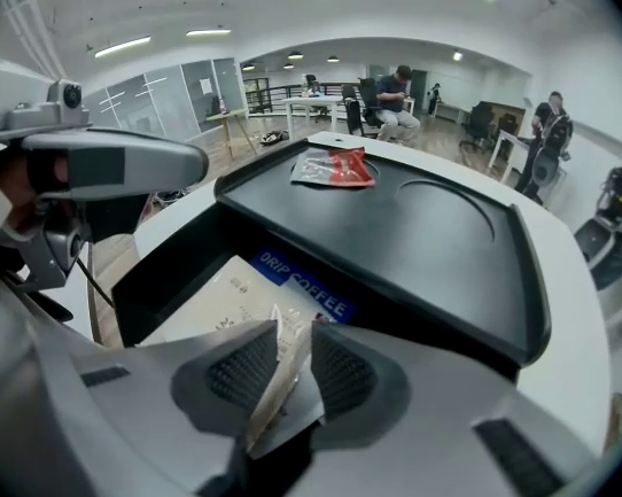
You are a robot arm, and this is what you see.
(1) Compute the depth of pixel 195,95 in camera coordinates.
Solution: ~314.1 cm
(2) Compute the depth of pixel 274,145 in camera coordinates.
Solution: ~261.9 cm
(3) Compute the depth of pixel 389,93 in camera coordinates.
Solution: ~175.1 cm
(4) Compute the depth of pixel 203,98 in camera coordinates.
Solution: ~333.2 cm
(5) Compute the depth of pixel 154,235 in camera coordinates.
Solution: ~20.2 cm
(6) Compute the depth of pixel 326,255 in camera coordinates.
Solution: ~9.3 cm
